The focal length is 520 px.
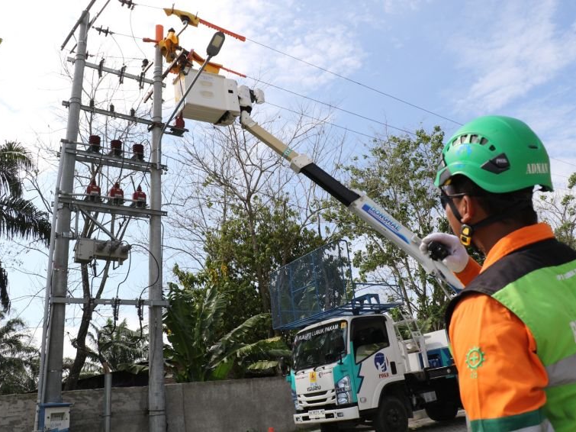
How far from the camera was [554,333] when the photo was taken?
4.14 feet

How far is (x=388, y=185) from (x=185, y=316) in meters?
12.7

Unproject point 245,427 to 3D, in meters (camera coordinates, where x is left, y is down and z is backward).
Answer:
(1.02, 5.03, -12.35)

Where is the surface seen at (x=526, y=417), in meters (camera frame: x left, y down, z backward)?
(-0.54, 0.46, -1.18)

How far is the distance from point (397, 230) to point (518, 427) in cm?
819

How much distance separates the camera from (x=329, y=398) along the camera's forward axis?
1022 centimetres

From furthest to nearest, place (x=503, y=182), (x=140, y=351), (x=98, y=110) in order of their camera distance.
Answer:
1. (x=140, y=351)
2. (x=98, y=110)
3. (x=503, y=182)

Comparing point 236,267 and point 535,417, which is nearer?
point 535,417

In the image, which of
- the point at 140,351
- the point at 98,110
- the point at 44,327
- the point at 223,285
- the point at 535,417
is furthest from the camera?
the point at 140,351

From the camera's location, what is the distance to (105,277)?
14550 millimetres

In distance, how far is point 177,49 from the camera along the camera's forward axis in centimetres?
1165

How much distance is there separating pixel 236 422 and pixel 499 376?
473 inches

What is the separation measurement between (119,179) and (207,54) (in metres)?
6.50

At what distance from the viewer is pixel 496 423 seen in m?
1.19

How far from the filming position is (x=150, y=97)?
11.8m

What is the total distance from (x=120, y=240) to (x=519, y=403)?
9.43 m

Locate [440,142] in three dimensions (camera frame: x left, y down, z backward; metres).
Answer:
(-6.79, -3.27, -23.03)

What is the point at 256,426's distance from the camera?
12.6 m

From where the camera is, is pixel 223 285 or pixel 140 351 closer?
pixel 223 285

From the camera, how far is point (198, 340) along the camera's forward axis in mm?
13794

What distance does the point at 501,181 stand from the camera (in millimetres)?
1625

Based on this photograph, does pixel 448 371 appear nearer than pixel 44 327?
No

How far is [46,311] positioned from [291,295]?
229 inches
